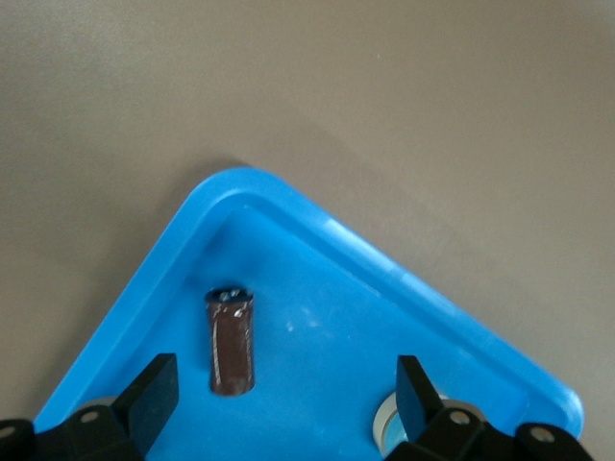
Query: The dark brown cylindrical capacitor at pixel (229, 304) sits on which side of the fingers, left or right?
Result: left
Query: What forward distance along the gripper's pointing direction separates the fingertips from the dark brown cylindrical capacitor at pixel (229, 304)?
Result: 0.052 m
